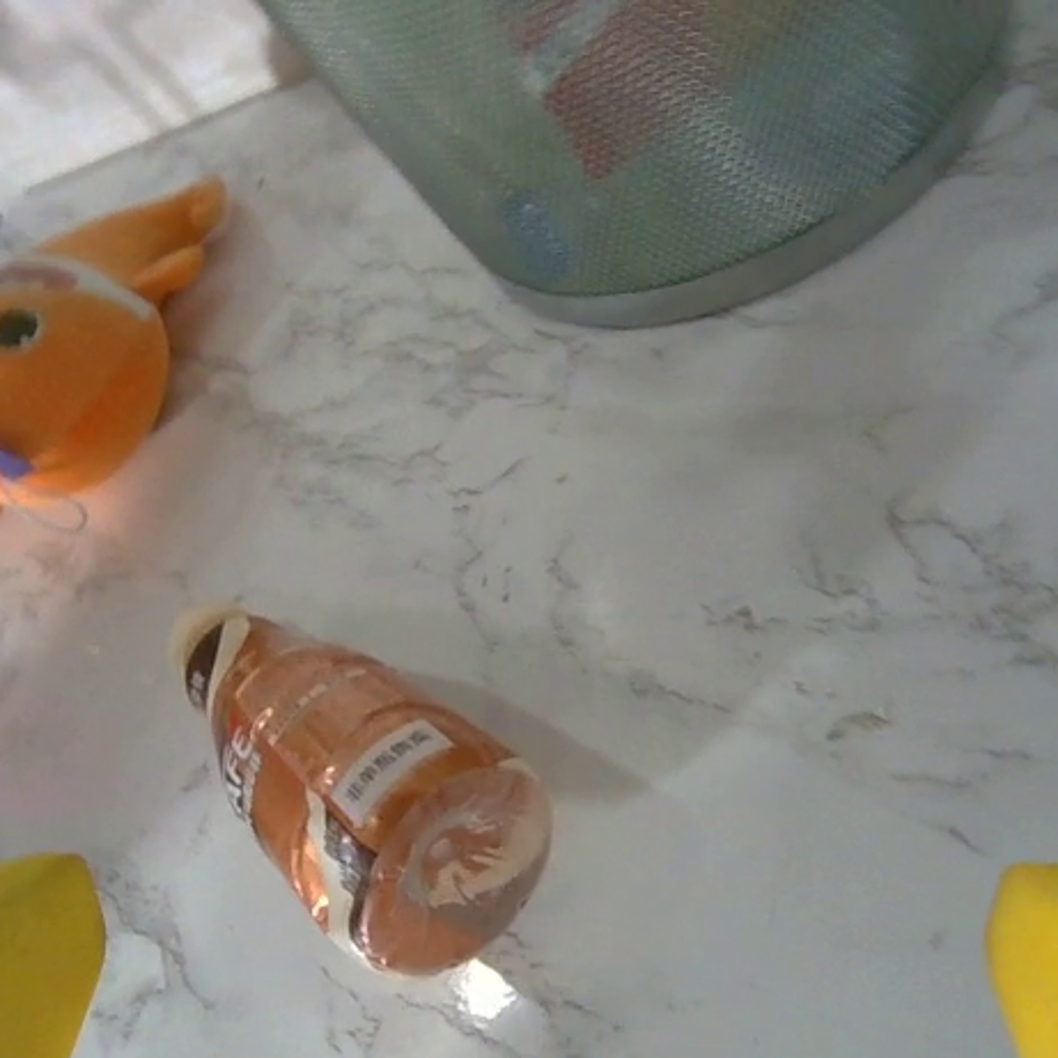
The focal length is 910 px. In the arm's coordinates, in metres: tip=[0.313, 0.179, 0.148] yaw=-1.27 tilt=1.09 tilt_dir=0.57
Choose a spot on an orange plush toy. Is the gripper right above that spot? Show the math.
Orange plush toy: pixel (30, 384)
Going straight down, the gripper lands at: (837, 1038)
Gap right in the image ≈ -0.266 m
Gap up in the image ≈ 0.244 m
Image right, in the arm's axes = (cos(yaw), sin(yaw)) = (cos(-1.27), sin(-1.27)) = (0.296, -0.955)
Image up, in the arm's axes = (-sin(yaw), cos(yaw)) = (0.955, 0.296)
Move = gap right × image right + gap up × image up = -0.266 × (0.296, -0.955) + 0.244 × (0.955, 0.296) = (0.154, 0.326) m
Target = tip + move = (0.313, 0.179) + (0.154, 0.326) = (0.467, 0.505) m
Distance to move = √(0.154² + 0.326²) = 0.361 m
Lined up (within 0.02 m)? 0.361 ≥ 0.02, so no
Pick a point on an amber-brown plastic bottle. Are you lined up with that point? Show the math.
Amber-brown plastic bottle: pixel (405, 825)
Going straight down, the gripper lands at: (837, 1038)
Gap right in the image ≈ -0.071 m
Gap up in the image ≈ 0.039 m
Image right, in the arm's axes = (cos(yaw), sin(yaw)) = (cos(-1.27), sin(-1.27)) = (0.296, -0.955)
Image up, in the arm's axes = (-sin(yaw), cos(yaw)) = (0.955, 0.296)
Move = gap right × image right + gap up × image up = -0.071 × (0.296, -0.955) + 0.039 × (0.955, 0.296) = (0.016, 0.079) m
Target = tip + move = (0.313, 0.179) + (0.016, 0.079) = (0.329, 0.258) m
Distance to move = √(0.016² + 0.079²) = 0.081 m
Lined up (within 0.02 m)? 0.081 ≥ 0.02, so no
